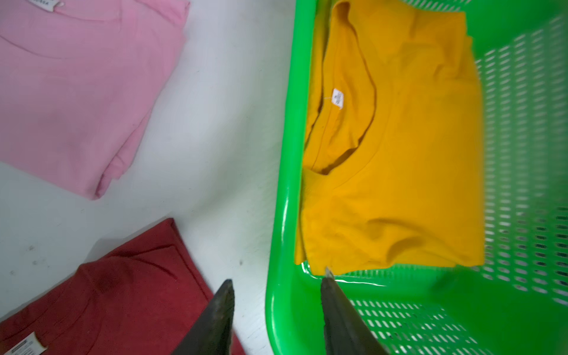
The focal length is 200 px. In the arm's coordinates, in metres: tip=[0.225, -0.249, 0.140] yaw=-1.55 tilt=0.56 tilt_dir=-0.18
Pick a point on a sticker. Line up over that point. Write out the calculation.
Sticker: pixel (338, 95)
Going straight down, the gripper lands at: (274, 262)
Error right in the picture ≈ 0.066 m
Error up in the picture ≈ 0.130 m
Picture right, in the arm's axes = (cos(yaw), sin(yaw)) = (cos(-1.55), sin(-1.55)) = (0.021, -1.000)
Picture up, in the arm's axes = (-sin(yaw), cos(yaw)) = (1.000, 0.021)
Move = error right × picture right + error up × picture up = 0.066 × (0.021, -1.000) + 0.130 × (1.000, 0.021) = (0.131, -0.063) m
Target = tip + move = (0.225, -0.249) + (0.131, -0.063) = (0.356, -0.312) m
Length of the move = √(0.131² + (-0.063)²) = 0.145 m
Lined up before moving (within 0.02 m)? 0.145 ≥ 0.02, so no
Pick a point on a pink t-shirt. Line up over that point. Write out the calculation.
Pink t-shirt: pixel (89, 57)
Going straight down, the gripper lands at: (274, 262)
Error right in the picture ≈ -0.184 m
Error up in the picture ≈ 0.174 m
Picture right, in the arm's axes = (cos(yaw), sin(yaw)) = (cos(-1.55), sin(-1.55)) = (0.021, -1.000)
Picture up, in the arm's axes = (-sin(yaw), cos(yaw)) = (1.000, 0.021)
Move = error right × picture right + error up × picture up = -0.184 × (0.021, -1.000) + 0.174 × (1.000, 0.021) = (0.170, 0.188) m
Target = tip + move = (0.225, -0.249) + (0.170, 0.188) = (0.395, -0.061) m
Length of the move = √(0.170² + 0.188²) = 0.253 m
Lined up before moving (within 0.02 m)? 0.253 ≥ 0.02, so no
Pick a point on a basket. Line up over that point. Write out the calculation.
Basket: pixel (494, 308)
Going straight down, the gripper lands at: (274, 262)
Error right in the picture ≈ 0.224 m
Error up in the picture ≈ -0.068 m
Picture right, in the arm's axes = (cos(yaw), sin(yaw)) = (cos(-1.55), sin(-1.55)) = (0.021, -1.000)
Picture up, in the arm's axes = (-sin(yaw), cos(yaw)) = (1.000, 0.021)
Move = error right × picture right + error up × picture up = 0.224 × (0.021, -1.000) + (-0.068) × (1.000, 0.021) = (-0.063, -0.225) m
Target = tip + move = (0.225, -0.249) + (-0.063, -0.225) = (0.162, -0.474) m
Length of the move = √((-0.063)² + (-0.225)²) = 0.234 m
Lined up before moving (within 0.02 m)? 0.234 ≥ 0.02, so no
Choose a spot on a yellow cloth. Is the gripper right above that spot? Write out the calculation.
Yellow cloth: pixel (391, 206)
Going straight down, the gripper lands at: (274, 262)
Error right in the picture ≈ 0.137 m
Error up in the picture ≈ 0.027 m
Picture right, in the arm's axes = (cos(yaw), sin(yaw)) = (cos(-1.55), sin(-1.55)) = (0.021, -1.000)
Picture up, in the arm's axes = (-sin(yaw), cos(yaw)) = (1.000, 0.021)
Move = error right × picture right + error up × picture up = 0.137 × (0.021, -1.000) + 0.027 × (1.000, 0.021) = (0.030, -0.136) m
Target = tip + move = (0.225, -0.249) + (0.030, -0.136) = (0.255, -0.385) m
Length of the move = √(0.030² + (-0.136)²) = 0.139 m
Lined up (within 0.02 m)? 0.139 ≥ 0.02, so no
